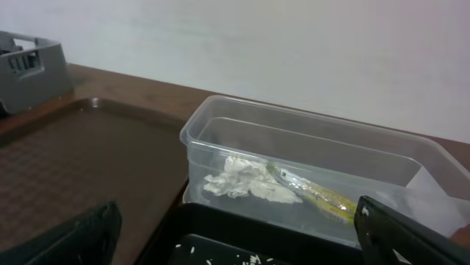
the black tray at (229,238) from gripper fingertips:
7 in
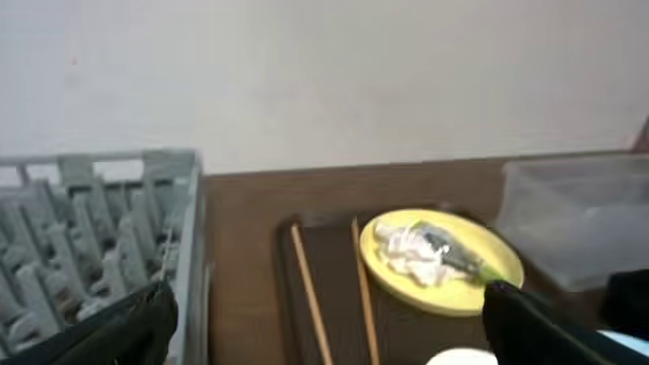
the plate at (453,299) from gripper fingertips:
12 in
